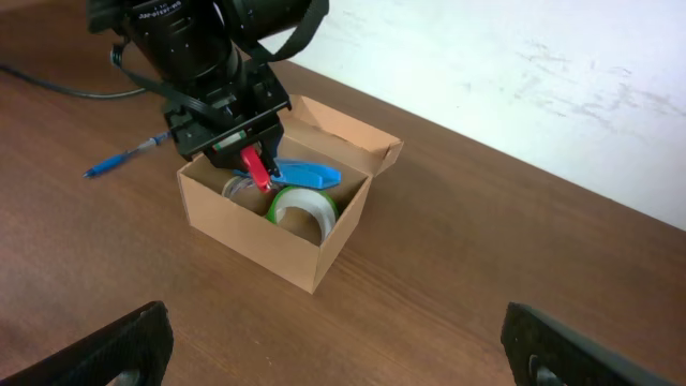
> Camera distance of the spot at pixel (x=243, y=46) in m? Number only.
0.249
> Which has the larger depth value, the spot at pixel (x=501, y=246) or the spot at pixel (x=579, y=365)?
spot at pixel (x=501, y=246)
> How far is the spot at pixel (x=342, y=207) located from the spot at pixel (x=268, y=266) in m? Number only.
0.133
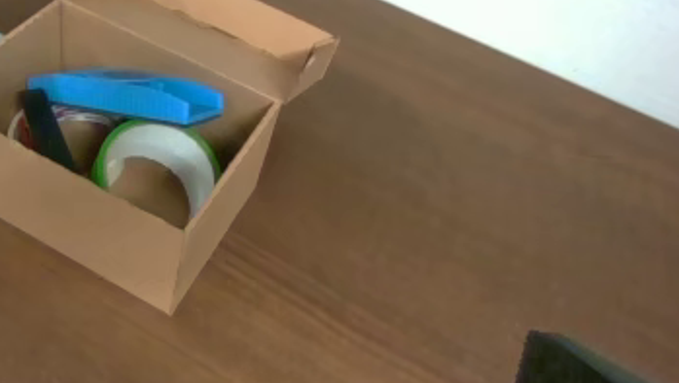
> Camera distance of the spot at pixel (x=360, y=174) in m? Number only.
0.559
> Which has the larger depth value, the spot at pixel (x=4, y=224) or the spot at pixel (x=600, y=179)?
spot at pixel (x=600, y=179)
> How far is the spot at pixel (x=401, y=360) located from the spot at pixel (x=152, y=376) in m? Number only.
0.171
